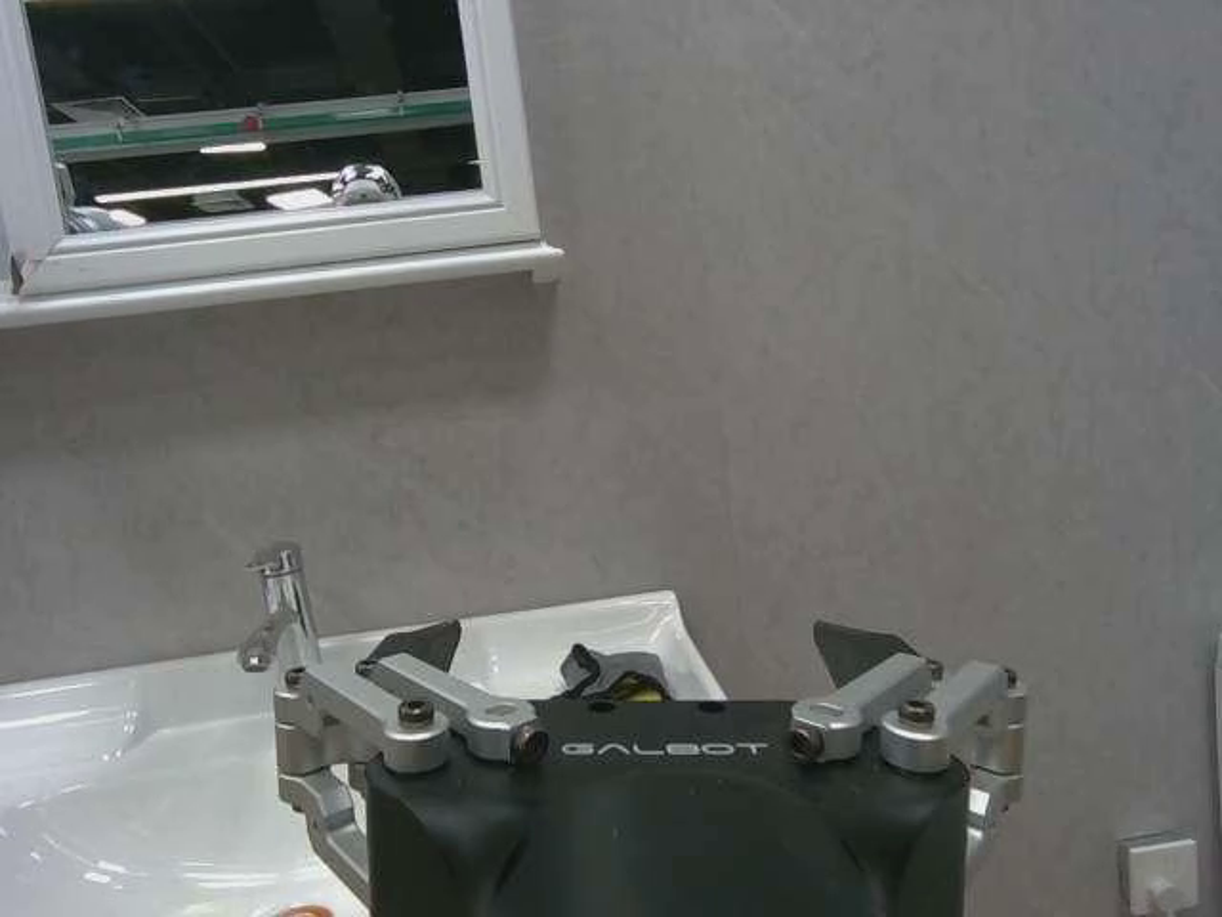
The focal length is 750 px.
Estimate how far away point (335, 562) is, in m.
0.834
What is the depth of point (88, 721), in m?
0.777
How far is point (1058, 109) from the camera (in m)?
0.863
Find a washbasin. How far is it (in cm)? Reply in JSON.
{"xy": [142, 810], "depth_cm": 70.4}
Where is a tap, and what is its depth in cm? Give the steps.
Location: (277, 629)
Edge pixels: (262, 550), (281, 669)
Size in pixels = √((281 - 262)² + (669 - 550)²) = 121 px
Real size ≈ 12.4 cm
Distance from the camera = focal length · real size / size in pixels = 750 · 12.4 / 121 = 76.9 cm
